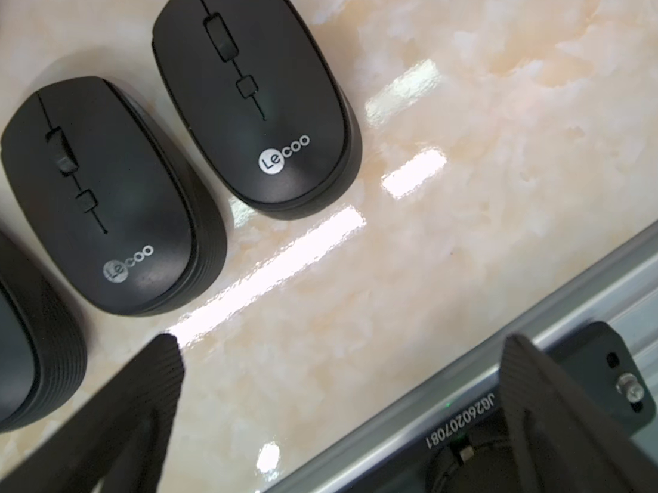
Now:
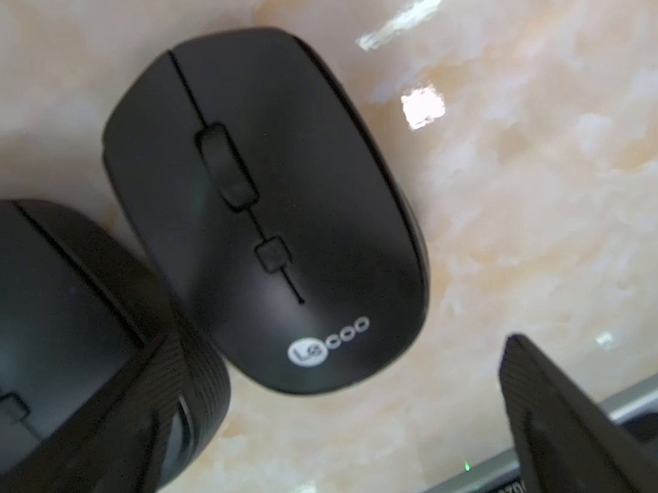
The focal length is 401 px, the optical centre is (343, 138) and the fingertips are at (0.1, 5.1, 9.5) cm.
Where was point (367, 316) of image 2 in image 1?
[308, 135]
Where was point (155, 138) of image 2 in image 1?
[181, 26]
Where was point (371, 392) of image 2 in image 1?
[338, 272]
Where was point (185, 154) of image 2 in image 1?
[198, 31]
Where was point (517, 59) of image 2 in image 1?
out of view
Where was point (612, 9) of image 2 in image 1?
out of view
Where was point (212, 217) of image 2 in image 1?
[212, 70]
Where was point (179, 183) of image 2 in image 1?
[195, 49]
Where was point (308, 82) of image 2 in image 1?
out of view
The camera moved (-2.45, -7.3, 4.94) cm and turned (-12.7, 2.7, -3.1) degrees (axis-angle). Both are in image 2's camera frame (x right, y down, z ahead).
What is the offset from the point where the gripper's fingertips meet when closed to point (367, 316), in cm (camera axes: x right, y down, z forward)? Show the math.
Same point in image 1: (308, 135)
Lens distortion: small
Without the rotation = (308, 135) rotated by (12.7, -2.7, 3.1) degrees = (290, 42)
Disparity in y = 42 − 316 = -274 px
Pixels from centre = 42 − 138 = -96 px
Depth = (focal length × move down − pixels from centre × move ahead) / disparity = (401 × (-7.3) − (-96) × 4.94) / (-274) = (-2927.3 − (-474.24)) / (-274) = -2453.06 / (-274) = 9.0 cm
Right of the camera ≈ 0.6 cm
Down from the camera ≈ 3.7 cm
Offset = (right, down, depth) − fingertips = (0.6, 3.7, 9.0) − (0.1, 5.1, 9.5) = (0.5, -1.4, -0.5) cm
Would closing now pinch that exact spot? maybe
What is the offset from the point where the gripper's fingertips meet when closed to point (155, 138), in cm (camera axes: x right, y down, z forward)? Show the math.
Same point in image 1: (181, 26)
Lens distortion: small
Without the rotation = (181, 26) rotated by (12.7, -2.7, 3.1) degrees = (151, -92)
Disparity in y = -92 − 138 = -230 px
Pixels from centre = -92 − 138 = -230 px
Depth = (focal length × move down − pixels from centre × move ahead) / disparity = (401 × (-7.3) − (-230) × 4.94) / (-230) = (-2927.3 − (-1136.2)) / (-230) = -1791.1 / (-230) = 7.8 cm
Right of the camera = (x − centre x) × depth / focal length = (155 − 343) × 7.8 / 401 = -3.7 cm
Down from the camera = (y − centre y) × depth / focal length = (138 − 138) × 7.8 / 401 = 0.0 cm
Offset = (right, down, depth) − fingertips = (-3.7, 0.0, 7.8) − (0.1, 5.1, 9.5) = (-3.8, -5.1, -1.7) cm
Would closing now pinch that exact spot? no
